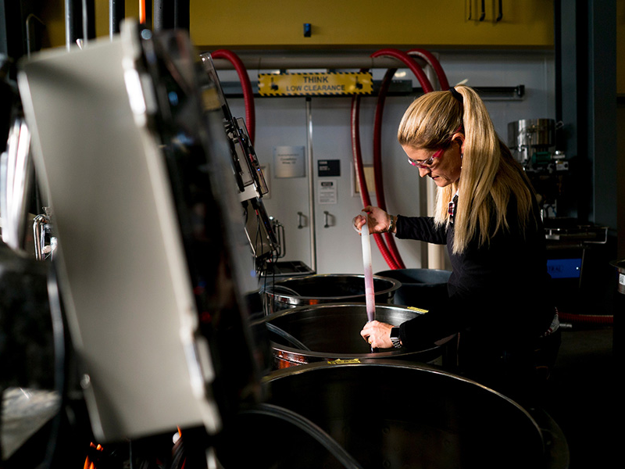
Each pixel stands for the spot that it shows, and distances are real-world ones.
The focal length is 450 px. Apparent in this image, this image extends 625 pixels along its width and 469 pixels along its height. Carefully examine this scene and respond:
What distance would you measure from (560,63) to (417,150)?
3.67 meters

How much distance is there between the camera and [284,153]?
4037 millimetres

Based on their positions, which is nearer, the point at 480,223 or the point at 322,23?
the point at 480,223

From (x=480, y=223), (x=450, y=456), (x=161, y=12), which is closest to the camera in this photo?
(x=161, y=12)

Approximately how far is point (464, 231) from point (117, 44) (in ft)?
3.53

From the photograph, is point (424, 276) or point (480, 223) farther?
point (424, 276)

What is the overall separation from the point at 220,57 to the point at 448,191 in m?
2.34

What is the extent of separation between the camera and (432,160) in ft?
4.30

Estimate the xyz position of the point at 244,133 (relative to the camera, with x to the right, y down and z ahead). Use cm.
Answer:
(-18, -27, 119)

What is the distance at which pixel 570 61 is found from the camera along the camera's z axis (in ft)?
12.7

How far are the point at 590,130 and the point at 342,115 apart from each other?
2.07m

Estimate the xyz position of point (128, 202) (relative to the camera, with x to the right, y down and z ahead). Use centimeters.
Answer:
(-11, -2, 28)

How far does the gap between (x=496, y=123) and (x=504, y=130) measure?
0.12 meters

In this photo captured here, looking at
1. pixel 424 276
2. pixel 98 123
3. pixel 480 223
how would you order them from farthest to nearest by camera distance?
1. pixel 424 276
2. pixel 480 223
3. pixel 98 123

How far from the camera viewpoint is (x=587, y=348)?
3260 mm

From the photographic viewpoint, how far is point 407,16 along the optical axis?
396 cm

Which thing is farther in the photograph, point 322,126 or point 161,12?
point 322,126

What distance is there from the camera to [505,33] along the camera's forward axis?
408cm

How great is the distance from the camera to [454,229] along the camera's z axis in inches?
50.4

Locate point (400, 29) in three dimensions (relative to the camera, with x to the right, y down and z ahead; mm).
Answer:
(770, -1797, 3960)

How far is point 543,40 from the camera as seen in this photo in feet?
13.6

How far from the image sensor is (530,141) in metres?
3.79

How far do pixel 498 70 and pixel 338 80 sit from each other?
5.93ft
